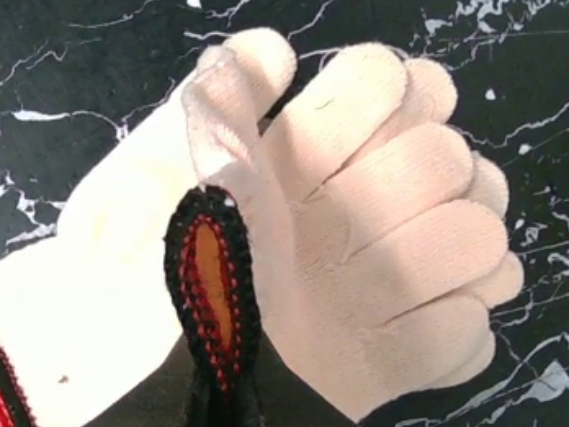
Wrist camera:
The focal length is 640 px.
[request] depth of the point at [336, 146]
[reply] approx. 9.2 inches
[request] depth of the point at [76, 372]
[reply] approx. 8.4 inches
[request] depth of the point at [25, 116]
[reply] approx. 8.9 inches
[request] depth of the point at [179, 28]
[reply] approx. 9.5 inches
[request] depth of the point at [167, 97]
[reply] approx. 9.4 inches
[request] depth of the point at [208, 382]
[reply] approx. 3.9 inches
